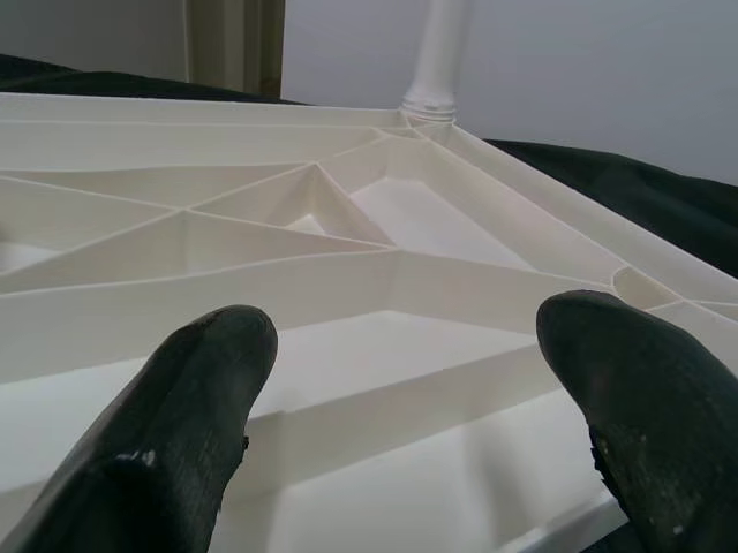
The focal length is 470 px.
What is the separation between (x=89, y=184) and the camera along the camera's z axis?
21.3cm

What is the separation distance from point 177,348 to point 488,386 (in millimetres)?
111

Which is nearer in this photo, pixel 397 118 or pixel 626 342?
pixel 626 342

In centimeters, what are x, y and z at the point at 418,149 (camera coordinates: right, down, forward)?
(3.1, -7.9, 30.3)

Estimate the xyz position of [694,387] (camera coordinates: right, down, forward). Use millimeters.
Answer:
(44, 16, 63)

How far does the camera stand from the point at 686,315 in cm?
18.1

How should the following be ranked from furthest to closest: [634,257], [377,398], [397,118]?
[397,118]
[634,257]
[377,398]

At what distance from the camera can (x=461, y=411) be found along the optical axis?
156 mm

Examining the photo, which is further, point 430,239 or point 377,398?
point 430,239

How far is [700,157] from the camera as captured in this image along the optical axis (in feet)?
1.479

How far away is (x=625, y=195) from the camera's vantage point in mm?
364

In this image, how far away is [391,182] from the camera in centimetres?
30.5

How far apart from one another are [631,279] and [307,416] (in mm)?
163

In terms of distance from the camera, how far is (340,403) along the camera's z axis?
0.431ft

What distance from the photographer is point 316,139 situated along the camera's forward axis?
0.967ft

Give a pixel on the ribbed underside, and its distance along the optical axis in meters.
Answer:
(381, 289), 0.193 meters

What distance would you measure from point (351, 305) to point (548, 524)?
108mm

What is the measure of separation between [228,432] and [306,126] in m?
0.251
